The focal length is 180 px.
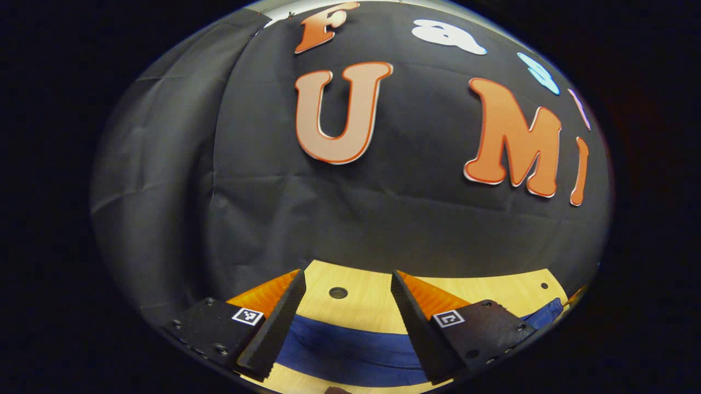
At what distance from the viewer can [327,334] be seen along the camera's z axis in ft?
1.00

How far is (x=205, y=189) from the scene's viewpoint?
46.1 cm

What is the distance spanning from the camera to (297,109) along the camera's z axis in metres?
0.43

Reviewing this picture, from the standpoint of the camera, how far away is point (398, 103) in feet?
1.09

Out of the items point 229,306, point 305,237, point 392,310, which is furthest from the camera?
point 305,237

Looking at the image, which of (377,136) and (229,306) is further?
(377,136)

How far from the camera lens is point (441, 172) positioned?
0.36m

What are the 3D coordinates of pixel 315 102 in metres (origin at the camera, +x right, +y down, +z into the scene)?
(-0.098, -0.309, 0.398)

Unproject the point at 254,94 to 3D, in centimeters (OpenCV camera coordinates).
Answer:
(-30.9, -39.1, 39.8)

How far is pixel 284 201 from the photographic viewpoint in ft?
1.81

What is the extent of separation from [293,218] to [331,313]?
1.202 feet

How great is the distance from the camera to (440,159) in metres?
0.35

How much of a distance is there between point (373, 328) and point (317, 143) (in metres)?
0.58

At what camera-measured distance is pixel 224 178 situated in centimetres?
49.6

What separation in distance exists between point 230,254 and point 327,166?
1.868 ft

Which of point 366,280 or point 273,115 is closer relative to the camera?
point 273,115

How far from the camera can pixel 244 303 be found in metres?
0.08

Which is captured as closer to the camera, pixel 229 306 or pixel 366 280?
pixel 229 306

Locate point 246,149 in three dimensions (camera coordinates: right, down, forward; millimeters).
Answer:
(-337, -192, 470)

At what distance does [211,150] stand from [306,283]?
61.3 cm

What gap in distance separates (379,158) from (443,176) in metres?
0.16

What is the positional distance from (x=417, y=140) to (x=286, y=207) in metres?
0.46

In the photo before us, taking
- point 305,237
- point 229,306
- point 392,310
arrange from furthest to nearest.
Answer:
point 305,237 > point 392,310 > point 229,306
